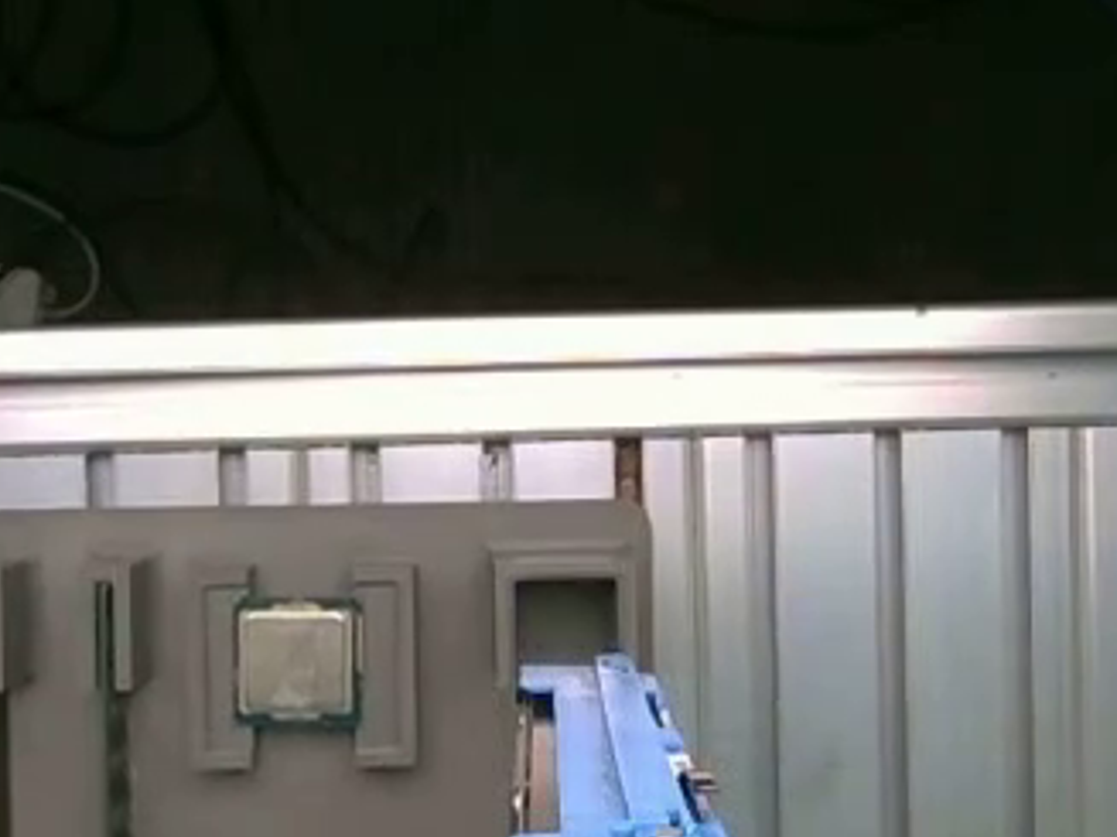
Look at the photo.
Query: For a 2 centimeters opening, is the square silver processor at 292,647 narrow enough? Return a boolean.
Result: false
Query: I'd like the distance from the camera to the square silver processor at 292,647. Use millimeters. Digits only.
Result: 388
